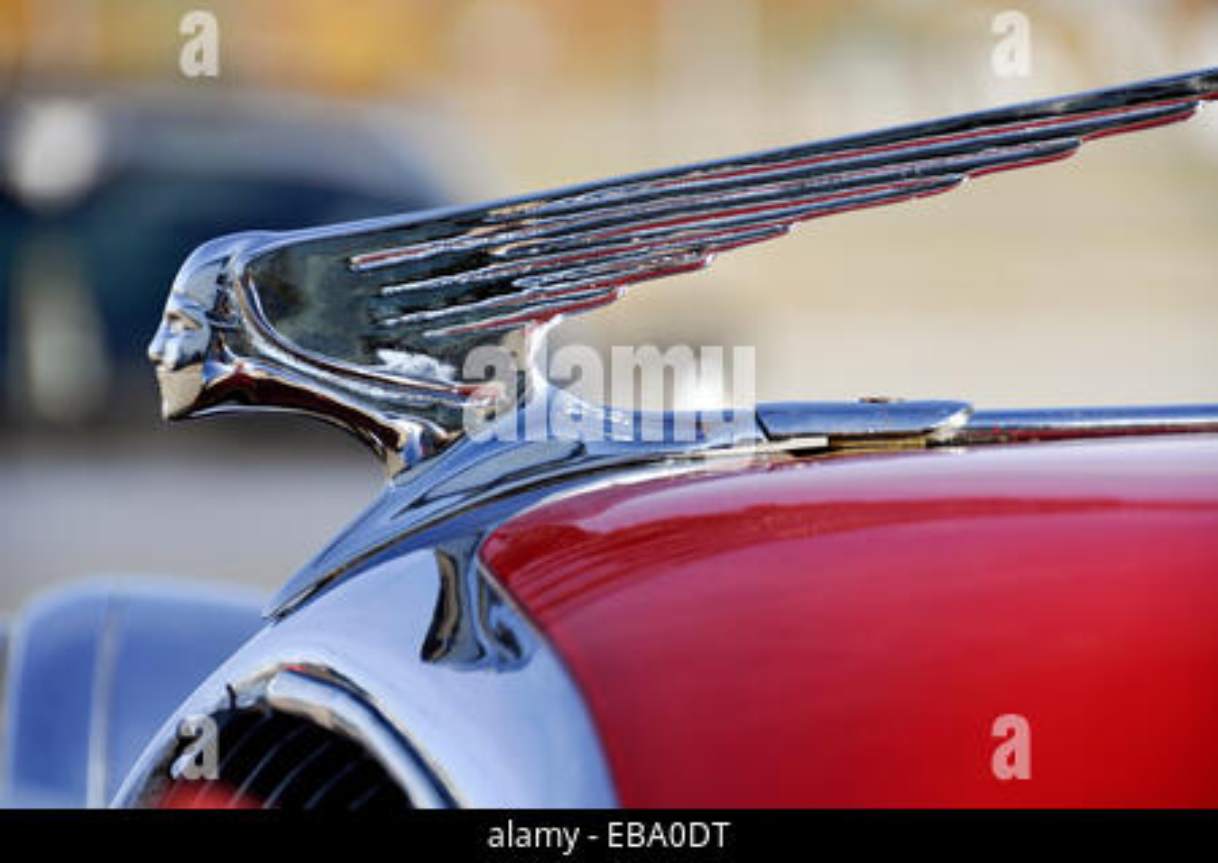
Taking depth into account, the stylized face profile at pixel (188, 331) and the dark grille at pixel (288, 769) are 137 mm apart.
From where the picture was taken, the stylized face profile is about 756 mm away.
The range from the camera to the dark grille is 679 mm.
